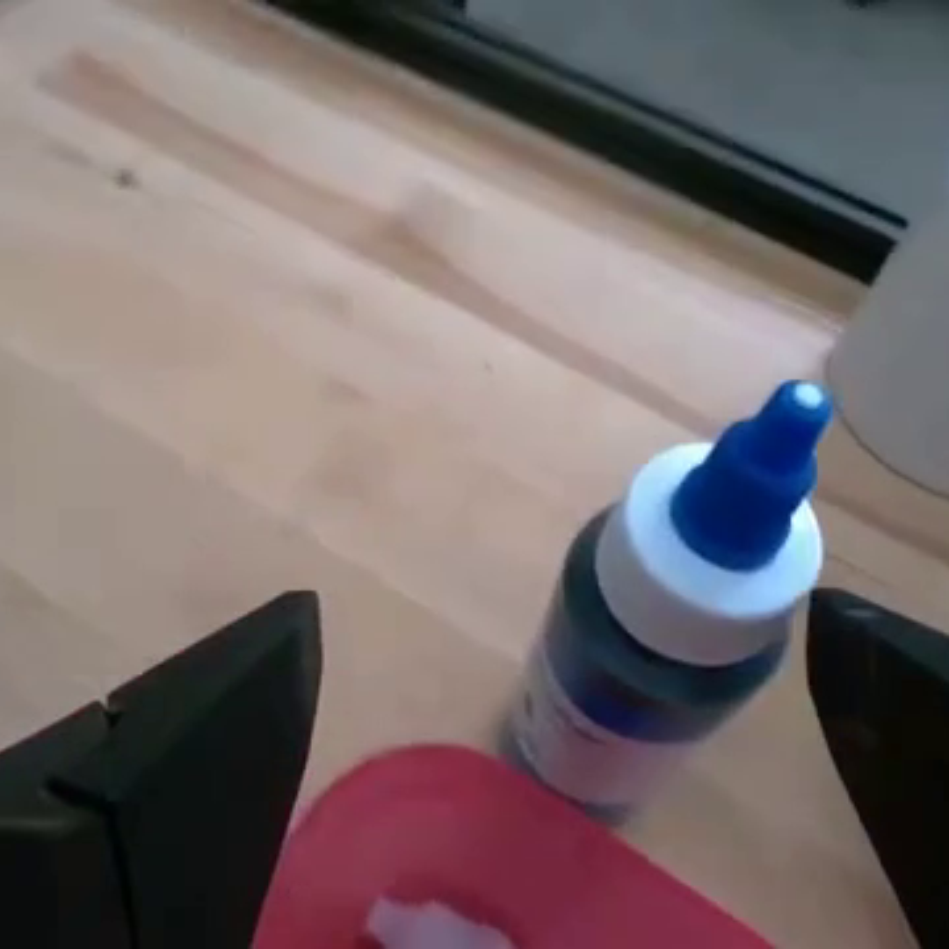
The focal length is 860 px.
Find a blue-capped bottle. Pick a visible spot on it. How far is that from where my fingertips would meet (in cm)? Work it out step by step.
Where the fingertips would meet: at (579, 623), depth ≈ 10.9 cm
Blue-capped bottle: at (694, 562), depth ≈ 10.6 cm
Forward = object depth − fingertip depth = 10.6 − 10.9 = -0.3 cm
Right of the fingertips ≈ 1.4 cm
Down from the fingertips ≈ -0.8 cm
Distance = √(forward² + right² + down²) = √((-0.3)² + 1.4² + (-0.8)²) = 1.6 cm
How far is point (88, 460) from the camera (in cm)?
21.2
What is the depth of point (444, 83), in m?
0.321
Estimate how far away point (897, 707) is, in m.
0.086
